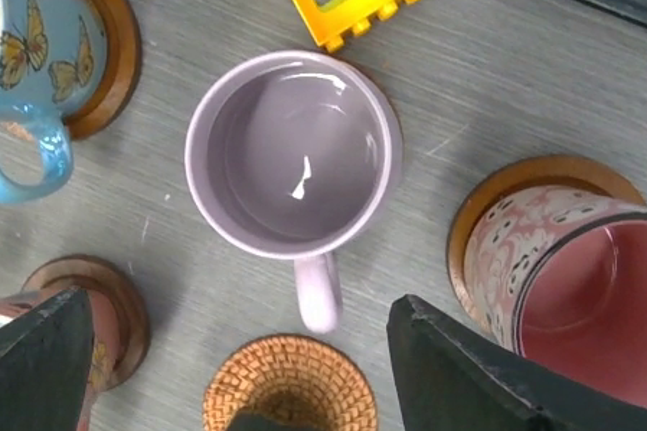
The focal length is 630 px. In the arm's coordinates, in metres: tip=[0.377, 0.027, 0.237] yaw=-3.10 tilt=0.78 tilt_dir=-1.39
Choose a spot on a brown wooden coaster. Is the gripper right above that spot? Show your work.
Brown wooden coaster: pixel (287, 378)
Spot straight below the gripper: (294, 222)
Gap right in the picture ≈ -0.005 m
Gap up in the picture ≈ -0.097 m
Picture right, in the arm's axes = (cos(yaw), sin(yaw)) = (cos(-3.10), sin(-3.10)) = (-0.999, -0.042)
Picture up, in the arm's axes = (-sin(yaw), cos(yaw)) = (0.042, -0.999)
Move = gap right × picture right + gap up × picture up = -0.005 × (-0.999, -0.042) + (-0.097) × (0.042, -0.999) = (0.001, 0.097) m
New position = tip + move = (0.377, 0.027) + (0.001, 0.097) = (0.378, 0.124) m
Distance to move = √(0.001² + 0.097²) = 0.097 m
Lined up (within 0.02 m)? 0.097 ≥ 0.02, so no
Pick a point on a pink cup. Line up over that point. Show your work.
Pink cup: pixel (613, 291)
Spot straight below the gripper: (294, 222)
Gap right in the picture ≈ 0.168 m
Gap up in the picture ≈ -0.034 m
Picture right, in the arm's axes = (cos(yaw), sin(yaw)) = (cos(-3.10), sin(-3.10)) = (-0.999, -0.042)
Picture up, in the arm's axes = (-sin(yaw), cos(yaw)) = (0.042, -0.999)
Move = gap right × picture right + gap up × picture up = 0.168 × (-0.999, -0.042) + (-0.034) × (0.042, -0.999) = (-0.169, 0.027) m
New position = tip + move = (0.377, 0.027) + (-0.169, 0.027) = (0.208, 0.054) m
Distance to move = √((-0.169)² + 0.027²) = 0.171 m
Lined up before moving (within 0.02 m)? 0.171 ≥ 0.02, so no
